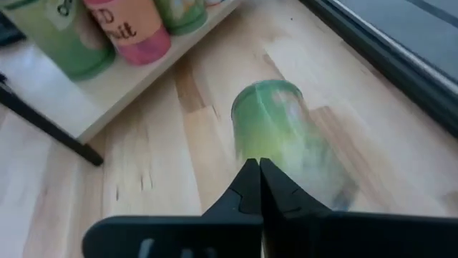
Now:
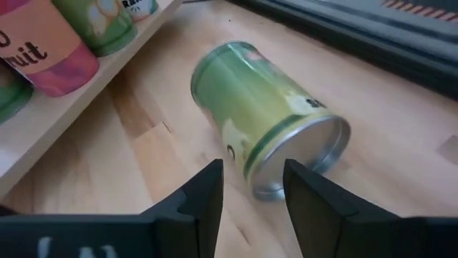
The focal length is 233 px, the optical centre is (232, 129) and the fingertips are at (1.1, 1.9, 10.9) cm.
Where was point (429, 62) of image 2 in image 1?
[457, 112]
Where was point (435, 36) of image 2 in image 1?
out of view
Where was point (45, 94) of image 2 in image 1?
[125, 62]
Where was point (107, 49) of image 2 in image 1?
[180, 30]
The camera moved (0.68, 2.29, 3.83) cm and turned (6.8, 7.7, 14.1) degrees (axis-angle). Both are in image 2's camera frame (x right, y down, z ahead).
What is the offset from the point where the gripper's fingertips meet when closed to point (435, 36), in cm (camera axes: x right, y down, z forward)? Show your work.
Same point in image 1: out of view, so can't triangulate
Estimated depth: about 19.9 cm
Right of the camera: about 17.6 cm
Down from the camera: about -8.1 cm
From the fingertips = (right, down, depth) - fingertips = (17.6, -8.1, 19.9) - (1.1, 1.9, 10.9) = (16.5, -10.0, 9.0) cm
Between the fingers? no
